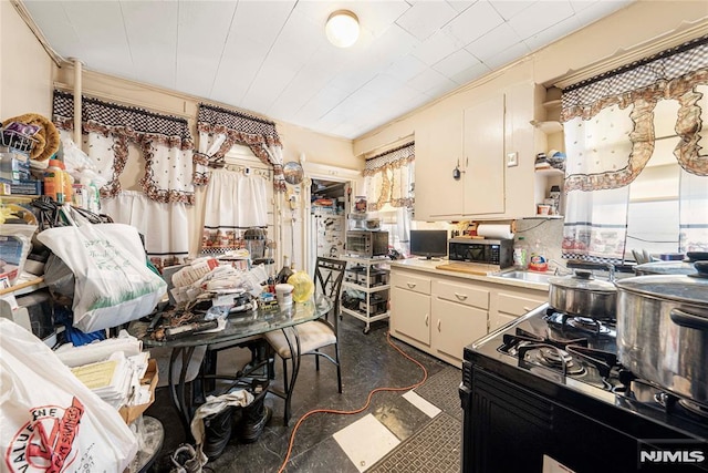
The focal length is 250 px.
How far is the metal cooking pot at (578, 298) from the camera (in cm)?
93.2
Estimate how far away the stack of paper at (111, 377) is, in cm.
75.0
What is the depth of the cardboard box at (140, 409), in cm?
81.1
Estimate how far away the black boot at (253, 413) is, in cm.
145.1
